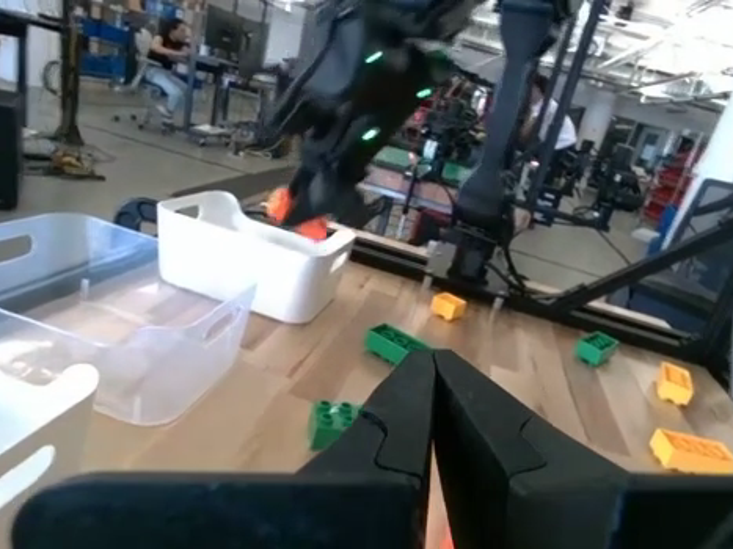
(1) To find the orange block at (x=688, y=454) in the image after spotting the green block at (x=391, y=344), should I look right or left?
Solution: Right
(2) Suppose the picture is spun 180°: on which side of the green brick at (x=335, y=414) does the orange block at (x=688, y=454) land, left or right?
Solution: Left
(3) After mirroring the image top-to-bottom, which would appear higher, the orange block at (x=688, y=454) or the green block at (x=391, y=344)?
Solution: The orange block
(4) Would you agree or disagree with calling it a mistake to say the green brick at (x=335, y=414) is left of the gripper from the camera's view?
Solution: Disagree
